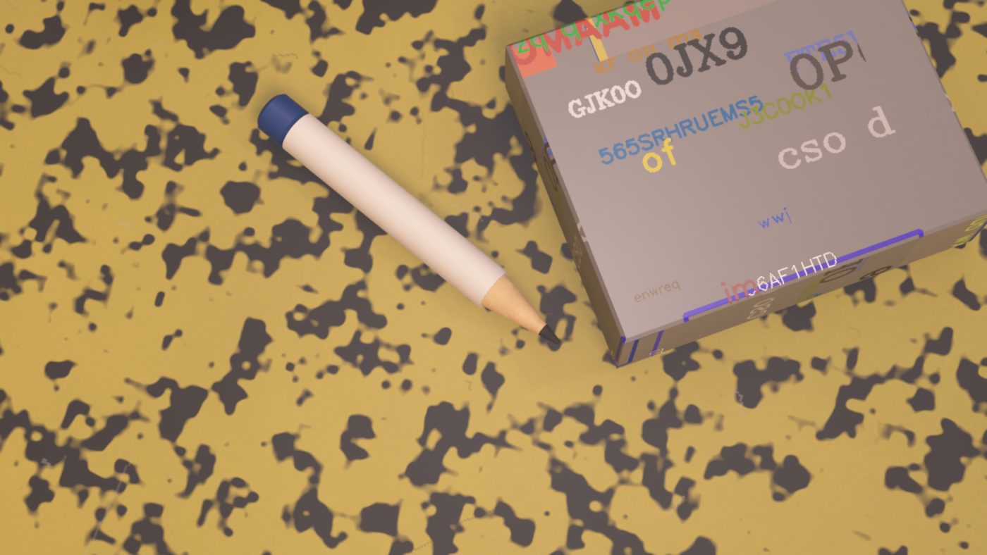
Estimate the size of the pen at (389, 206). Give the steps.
Actual size ~ 8.8 cm
Edges: (265, 106), (558, 342)
Size in the image = sqrt((558 - 265)**2 + (342 - 106)**2) = 376 px
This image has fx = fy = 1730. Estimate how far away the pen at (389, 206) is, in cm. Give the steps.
Distance = focal length * actual size / size in the image = 1730 * 8.8 / 376 = 40.5 cm
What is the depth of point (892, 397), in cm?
39.3
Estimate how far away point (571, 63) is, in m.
0.387
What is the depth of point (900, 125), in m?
0.383
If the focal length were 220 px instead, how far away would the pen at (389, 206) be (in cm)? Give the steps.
Distance = focal length * actual size / size in the image = 220 * 8.8 / 376 = 5.1 cm
